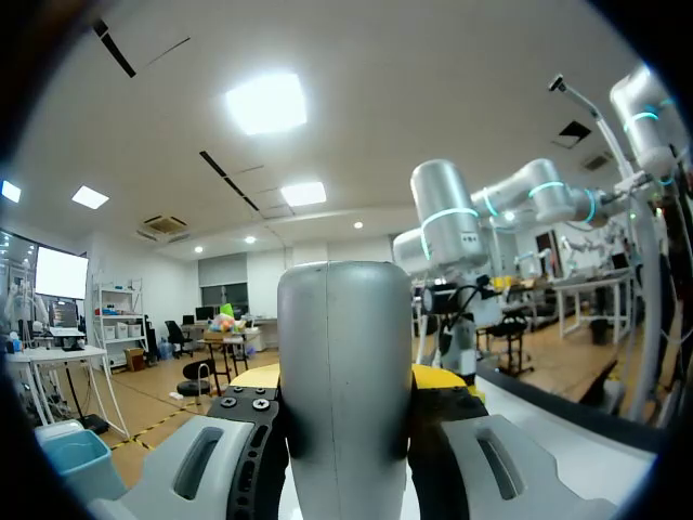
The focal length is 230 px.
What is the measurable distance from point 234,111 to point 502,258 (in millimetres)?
5198

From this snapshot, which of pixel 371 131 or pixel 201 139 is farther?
pixel 371 131

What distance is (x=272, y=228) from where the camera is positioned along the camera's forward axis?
4099 millimetres

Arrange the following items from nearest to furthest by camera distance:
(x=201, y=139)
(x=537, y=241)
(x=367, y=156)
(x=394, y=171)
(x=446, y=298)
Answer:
(x=446, y=298) → (x=201, y=139) → (x=367, y=156) → (x=394, y=171) → (x=537, y=241)

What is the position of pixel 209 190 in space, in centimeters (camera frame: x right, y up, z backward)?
(-191.2, 104.5, -252.7)

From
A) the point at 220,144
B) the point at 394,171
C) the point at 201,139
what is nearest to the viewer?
the point at 201,139

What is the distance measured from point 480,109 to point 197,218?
14.112 ft

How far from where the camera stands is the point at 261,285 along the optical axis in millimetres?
4984

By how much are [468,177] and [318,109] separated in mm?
2538

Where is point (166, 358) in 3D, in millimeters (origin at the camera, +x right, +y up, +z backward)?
(-3927, -1907, -3381)

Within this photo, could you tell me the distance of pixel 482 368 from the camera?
508 mm

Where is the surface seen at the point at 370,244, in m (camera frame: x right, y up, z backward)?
(0.431, 0.537, -5.194)

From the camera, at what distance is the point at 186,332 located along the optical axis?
4399mm

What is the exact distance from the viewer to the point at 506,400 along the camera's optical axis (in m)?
0.31

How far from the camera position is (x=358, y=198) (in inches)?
144.63

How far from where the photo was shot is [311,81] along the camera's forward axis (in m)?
1.34

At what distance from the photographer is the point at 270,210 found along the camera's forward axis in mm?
3598

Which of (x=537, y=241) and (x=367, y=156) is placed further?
(x=537, y=241)

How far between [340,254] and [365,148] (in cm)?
298.7

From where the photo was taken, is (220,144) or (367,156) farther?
(367,156)

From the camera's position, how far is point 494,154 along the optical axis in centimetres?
240.8

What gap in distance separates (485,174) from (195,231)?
5.27 metres

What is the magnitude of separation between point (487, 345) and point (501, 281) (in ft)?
6.91
